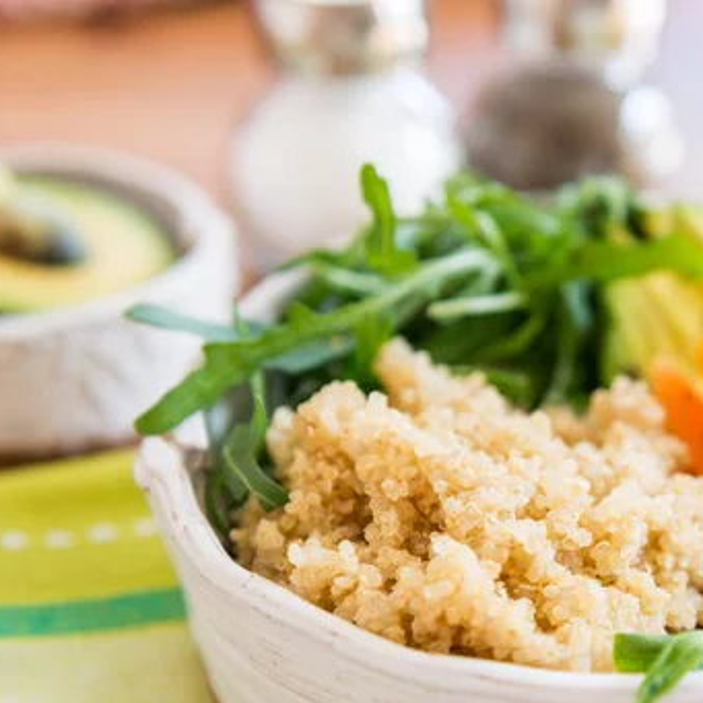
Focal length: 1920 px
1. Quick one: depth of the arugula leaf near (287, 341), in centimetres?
About 34.4 centimetres.
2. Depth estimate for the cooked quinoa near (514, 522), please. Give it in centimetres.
About 29.5 centimetres.
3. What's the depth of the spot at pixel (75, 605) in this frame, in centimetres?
About 35.7 centimetres.
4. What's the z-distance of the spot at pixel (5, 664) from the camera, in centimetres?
About 33.9 centimetres.
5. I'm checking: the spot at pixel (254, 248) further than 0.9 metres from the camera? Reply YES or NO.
NO.
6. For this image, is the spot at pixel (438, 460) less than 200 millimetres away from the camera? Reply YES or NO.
NO.
